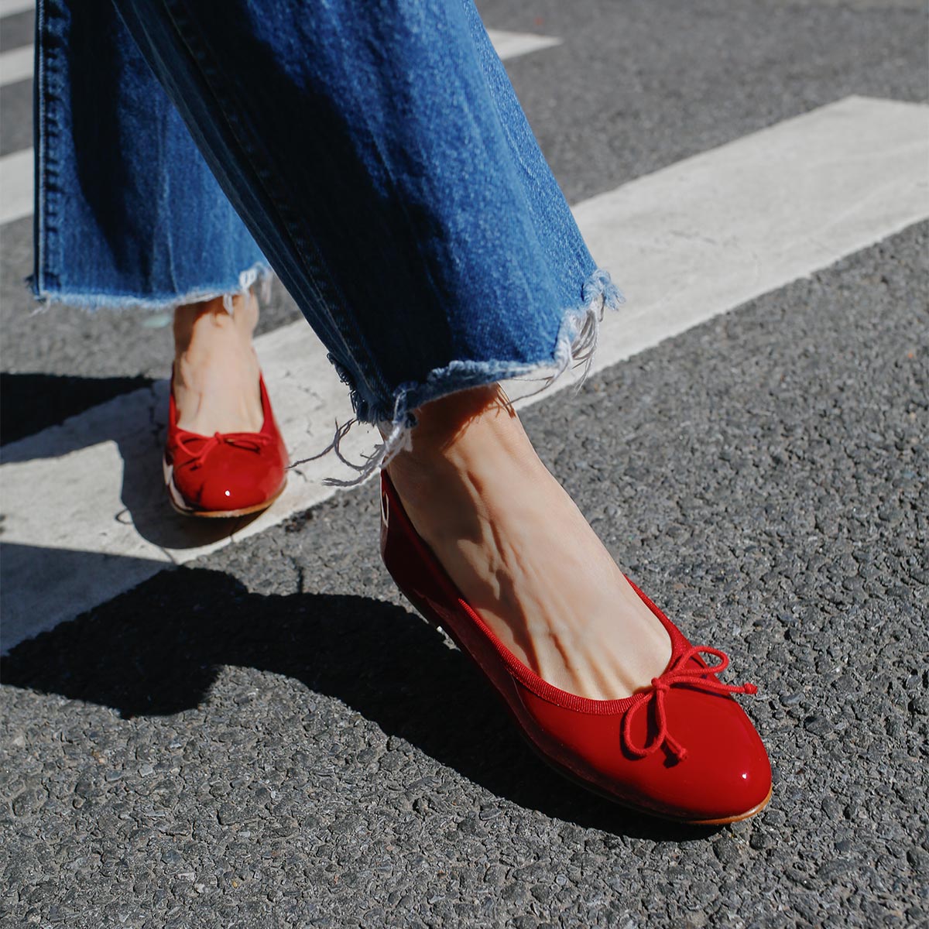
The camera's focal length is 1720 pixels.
the red cord bow @ (680, 680) distance from lens (millimetres) ... 710
camera-to-red patent leather flat @ (604, 735) distance (millimetres) ... 701
true distance the red cord bow @ (680, 680) to the red patent leather flat @ (604, 735) (millimetres) ... 40
